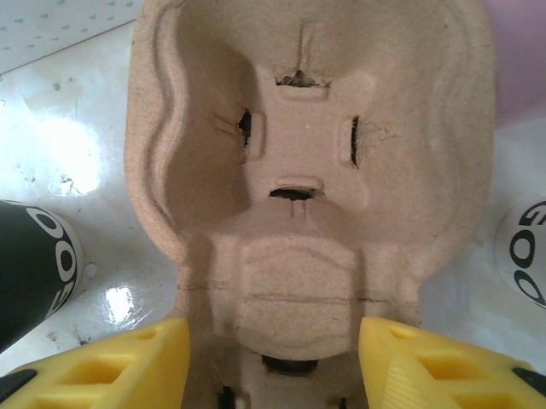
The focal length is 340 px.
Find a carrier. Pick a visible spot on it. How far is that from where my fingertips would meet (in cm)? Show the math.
Where the fingertips would meet: pixel (275, 334), depth ≈ 9.3 cm
Carrier: pixel (299, 170), depth ≈ 13.7 cm
Ahead = object depth − fingertip depth = 13.7 − 9.3 = 4.4 cm
Right of the fingertips ≈ 1.0 cm
Down from the fingertips ≈ -5.0 cm
Distance = √(ahead² + right² + down²) = √(4.4² + 1.0² + (-5.0)²) = 6.7 cm
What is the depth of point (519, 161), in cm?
19.1
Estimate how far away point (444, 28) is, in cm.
9.4
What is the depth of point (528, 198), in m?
0.191
